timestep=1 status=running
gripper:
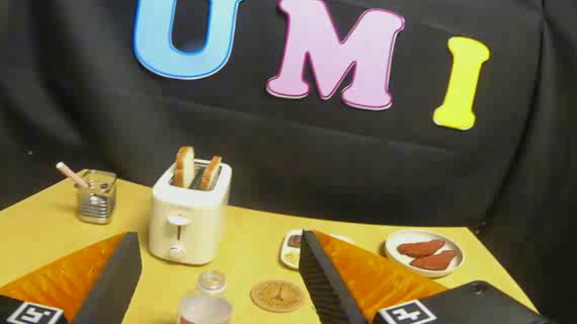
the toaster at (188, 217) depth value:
523 millimetres
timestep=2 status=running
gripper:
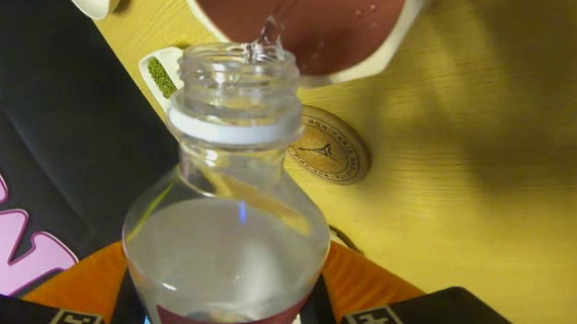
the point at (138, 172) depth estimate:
617 millimetres
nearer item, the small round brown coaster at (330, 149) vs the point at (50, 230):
The small round brown coaster at (330, 149)
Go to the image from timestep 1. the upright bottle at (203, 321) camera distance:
307 millimetres
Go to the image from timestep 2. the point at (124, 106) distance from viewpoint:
594 millimetres
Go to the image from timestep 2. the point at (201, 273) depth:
83 millimetres
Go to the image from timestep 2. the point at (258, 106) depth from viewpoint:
78 millimetres
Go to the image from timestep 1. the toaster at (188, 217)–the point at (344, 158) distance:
546 millimetres
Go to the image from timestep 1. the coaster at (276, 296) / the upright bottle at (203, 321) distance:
239 millimetres
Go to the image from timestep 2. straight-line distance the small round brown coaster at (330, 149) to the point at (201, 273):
226 millimetres
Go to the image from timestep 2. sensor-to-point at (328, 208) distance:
407 millimetres
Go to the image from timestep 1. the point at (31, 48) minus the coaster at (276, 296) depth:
209 millimetres
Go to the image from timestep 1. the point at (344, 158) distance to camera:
949 millimetres
